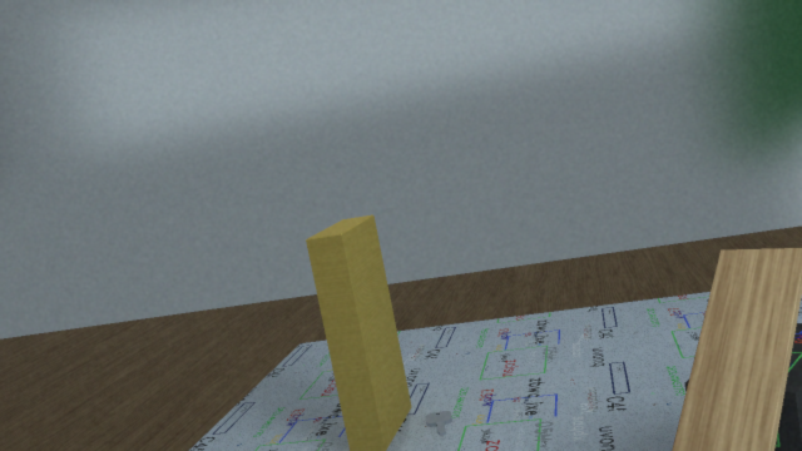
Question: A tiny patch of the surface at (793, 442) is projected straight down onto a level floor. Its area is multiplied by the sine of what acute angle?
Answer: Approx. 0 deg

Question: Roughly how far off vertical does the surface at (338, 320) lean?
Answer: Approx. 0 deg

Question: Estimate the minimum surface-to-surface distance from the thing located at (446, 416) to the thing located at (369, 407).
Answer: Approx. 21 millimetres

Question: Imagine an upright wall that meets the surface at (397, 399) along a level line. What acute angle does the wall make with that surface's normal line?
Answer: Approx. 90 deg

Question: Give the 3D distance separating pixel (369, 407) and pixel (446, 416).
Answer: Approx. 82 millimetres

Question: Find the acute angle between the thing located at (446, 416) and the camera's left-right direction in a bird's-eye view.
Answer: Approx. 89 deg

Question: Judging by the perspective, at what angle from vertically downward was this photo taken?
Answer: Approx. 82 deg

